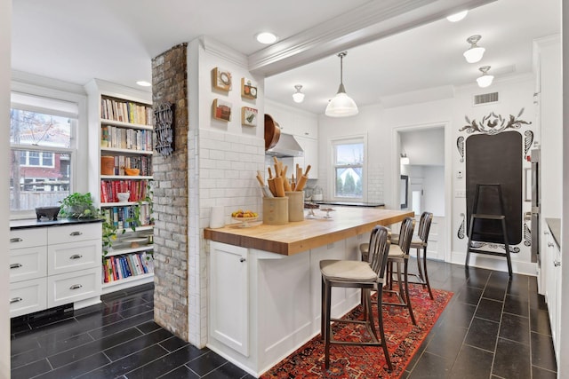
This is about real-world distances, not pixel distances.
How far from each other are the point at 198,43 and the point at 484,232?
4445 mm

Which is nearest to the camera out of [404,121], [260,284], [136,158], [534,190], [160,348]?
[260,284]

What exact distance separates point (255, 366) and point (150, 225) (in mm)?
2687

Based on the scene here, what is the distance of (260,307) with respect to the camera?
6.53 feet

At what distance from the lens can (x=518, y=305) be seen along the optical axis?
119 inches

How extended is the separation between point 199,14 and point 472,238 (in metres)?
4.51

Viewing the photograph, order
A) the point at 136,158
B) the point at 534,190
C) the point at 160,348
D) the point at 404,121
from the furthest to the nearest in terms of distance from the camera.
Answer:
the point at 404,121 → the point at 136,158 → the point at 534,190 → the point at 160,348

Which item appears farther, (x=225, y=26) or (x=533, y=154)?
(x=533, y=154)

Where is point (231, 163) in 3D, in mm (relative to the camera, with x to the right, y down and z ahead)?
(-466, -227, 2623)

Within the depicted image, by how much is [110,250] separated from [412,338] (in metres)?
3.42

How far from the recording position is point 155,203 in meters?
2.82

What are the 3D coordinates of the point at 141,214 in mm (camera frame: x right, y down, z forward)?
(-1896, 331, 3955)

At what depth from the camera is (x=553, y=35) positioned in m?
2.87

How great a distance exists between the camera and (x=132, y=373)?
203 centimetres

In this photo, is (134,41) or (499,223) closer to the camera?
(134,41)

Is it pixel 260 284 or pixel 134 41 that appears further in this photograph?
pixel 134 41

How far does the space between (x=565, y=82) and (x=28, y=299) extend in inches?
163

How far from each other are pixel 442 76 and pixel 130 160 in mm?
4347

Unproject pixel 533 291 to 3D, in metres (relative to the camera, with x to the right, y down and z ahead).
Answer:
(2.84, 1.16, 3.39)

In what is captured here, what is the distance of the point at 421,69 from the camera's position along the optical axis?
376 cm

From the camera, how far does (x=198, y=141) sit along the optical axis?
2.38 meters

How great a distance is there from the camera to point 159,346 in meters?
2.37

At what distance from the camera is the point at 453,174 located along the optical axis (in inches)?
180
